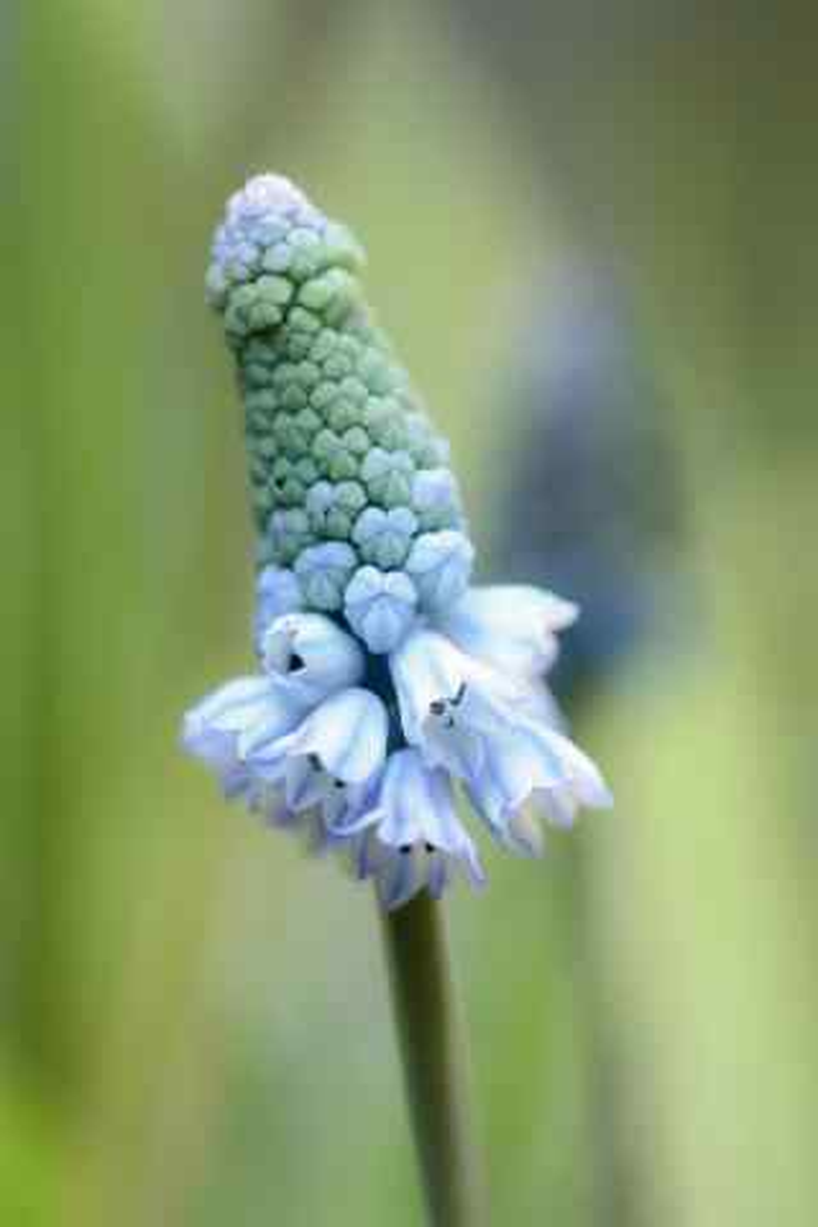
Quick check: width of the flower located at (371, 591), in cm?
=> About 1.9 cm
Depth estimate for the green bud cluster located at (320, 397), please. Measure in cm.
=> About 13.8 cm
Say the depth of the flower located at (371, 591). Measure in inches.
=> About 5.5 in
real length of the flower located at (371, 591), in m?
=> About 0.035 m
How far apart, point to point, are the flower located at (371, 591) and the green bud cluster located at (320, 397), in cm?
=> About 1.0 cm
